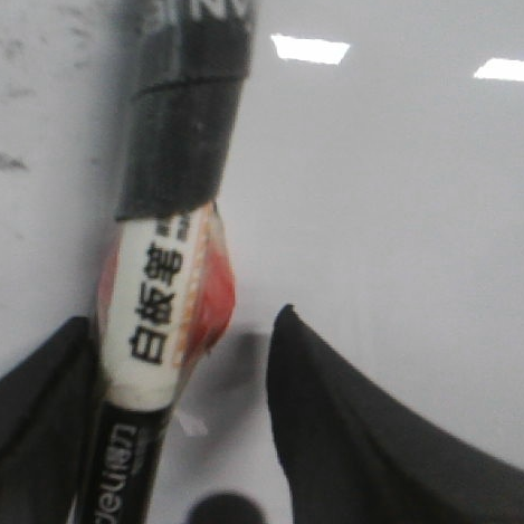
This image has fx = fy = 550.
* **offset from gripper axis to the board at pixel (412, 211) (mm):** right 51, then up 32
* **gripper advance needed to reach the board at pixel (412, 211) (mm):** 22
